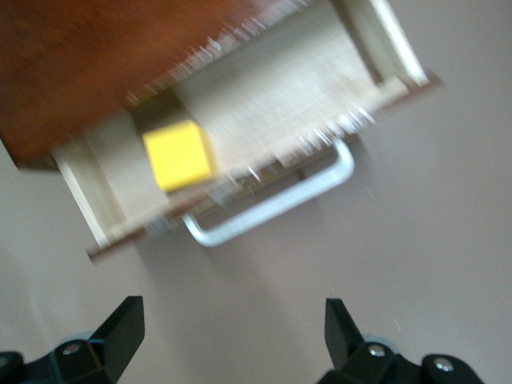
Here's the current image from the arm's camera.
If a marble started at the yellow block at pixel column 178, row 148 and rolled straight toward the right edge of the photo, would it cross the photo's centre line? Yes
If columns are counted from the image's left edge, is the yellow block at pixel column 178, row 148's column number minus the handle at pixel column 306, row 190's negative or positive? Negative
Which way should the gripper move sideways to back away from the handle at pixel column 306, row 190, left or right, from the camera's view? Left
